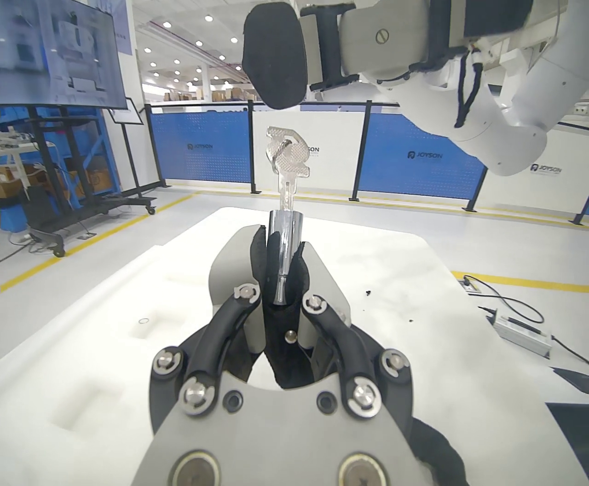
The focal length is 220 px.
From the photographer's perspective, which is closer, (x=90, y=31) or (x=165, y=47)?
(x=90, y=31)

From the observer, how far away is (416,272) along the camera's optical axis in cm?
43.2

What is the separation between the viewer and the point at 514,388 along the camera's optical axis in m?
0.22

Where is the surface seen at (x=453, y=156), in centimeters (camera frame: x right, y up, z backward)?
(205.1, 108.4, -252.3)

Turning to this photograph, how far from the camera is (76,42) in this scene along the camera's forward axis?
5.024 feet

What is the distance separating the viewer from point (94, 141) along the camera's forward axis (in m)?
2.40

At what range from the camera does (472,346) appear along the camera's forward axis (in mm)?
275

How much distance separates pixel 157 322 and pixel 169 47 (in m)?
5.85

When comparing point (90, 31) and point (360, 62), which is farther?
point (90, 31)

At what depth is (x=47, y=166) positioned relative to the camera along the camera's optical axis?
1.64 meters

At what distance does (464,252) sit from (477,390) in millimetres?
2017

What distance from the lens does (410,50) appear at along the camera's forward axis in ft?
0.42

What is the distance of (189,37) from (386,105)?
4.39 metres

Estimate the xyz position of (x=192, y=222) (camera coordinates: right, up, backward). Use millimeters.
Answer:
(-898, 242, -2209)

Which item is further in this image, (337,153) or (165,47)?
(165,47)

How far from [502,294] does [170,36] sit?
20.070ft

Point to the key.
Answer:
(290, 159)

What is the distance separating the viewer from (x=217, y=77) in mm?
4731
